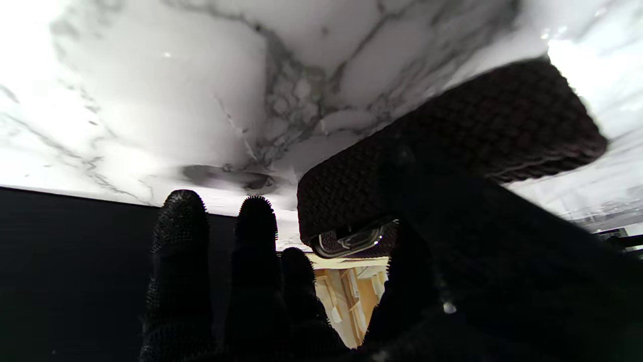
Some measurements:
What is the distance between the camera and the woven strap near [452, 146] (mm)? A rough figure will do. Tell me briefly.
The woven strap near [452, 146] sits about 80 millimeters away.
The spot at [545, 47] vs the spot at [49, 235]: is the first one nearer the camera? (yes/no)
Yes
Give the depth of the spot at [267, 101] relative to the camera. Measure in mm. A rough figure will do. Tell me briefly.
The spot at [267, 101] sits about 88 millimeters away.
How far is the spot at [359, 94] away from the woven strap near [452, 146] (mm)? A rough figure will do. Tell me briefly.
Approximately 33 millimeters.
Which one's further back, the spot at [440, 134] or the spot at [40, 223]? Tell me briefly.
My answer is the spot at [40, 223].
